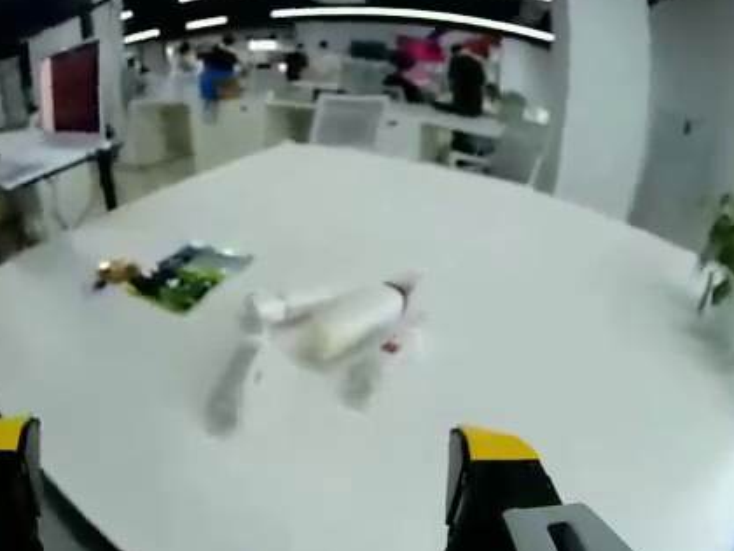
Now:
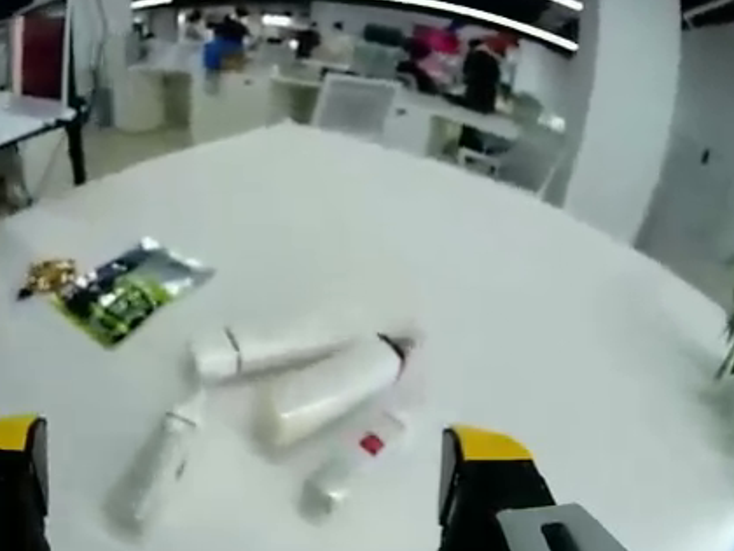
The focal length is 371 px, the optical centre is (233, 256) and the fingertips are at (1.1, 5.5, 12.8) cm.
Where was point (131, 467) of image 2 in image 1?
[218, 384]
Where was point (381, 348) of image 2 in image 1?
[389, 291]
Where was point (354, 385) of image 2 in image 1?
[373, 312]
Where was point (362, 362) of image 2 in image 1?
[377, 298]
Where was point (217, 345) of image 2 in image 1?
[270, 298]
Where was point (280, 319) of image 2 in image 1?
[312, 280]
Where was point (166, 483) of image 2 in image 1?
[249, 387]
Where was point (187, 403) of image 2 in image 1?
[254, 335]
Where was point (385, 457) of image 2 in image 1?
[402, 359]
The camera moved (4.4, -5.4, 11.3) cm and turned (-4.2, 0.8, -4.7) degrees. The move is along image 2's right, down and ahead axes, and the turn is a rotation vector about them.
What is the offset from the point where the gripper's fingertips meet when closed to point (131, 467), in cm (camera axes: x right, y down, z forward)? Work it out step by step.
Same point in image 1: (218, 384)
Lens distortion: too large to triangulate
Depth: about 22.4 cm
Right of the camera: about -7.2 cm
Down from the camera: about 14.8 cm
From the fingertips = (right, down, depth) - fingertips = (-7.2, 14.8, 22.4) - (1.1, 5.5, 12.8) = (-8.3, 9.3, 9.6) cm
Between the fingers? no
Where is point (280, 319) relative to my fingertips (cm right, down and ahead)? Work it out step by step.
Same point in image 1: (312, 280)
Lens distortion: small
Corrected for the turn = (312, 280) rotated by (4.2, -0.8, 4.7) degrees = (305, 259)
Disparity in y = 259 - 319 = -60 px
Pixels from centre = 259 - 256 = 3 px
Depth = (focal length * move down - pixels from centre * move ahead) / disparity = (371 * (-5.4) - 3 * 11.3) / (-60) = (-2003.4 - 33.9) / (-60) = -2037.3 / (-60) = 34.0 cm
Right of the camera = (x - centre x) * depth / focal length = (280 - 233) * 34.0 / 371 = 4.3 cm
Down from the camera = (y - centre y) * depth / focal length = (319 - 256) * 34.0 / 371 = 5.8 cm
From the fingertips = (right, down, depth) - fingertips = (4.3, 5.8, 34.0) - (1.1, 5.5, 12.8) = (3.2, 0.3, 21.2) cm
Between the fingers? no
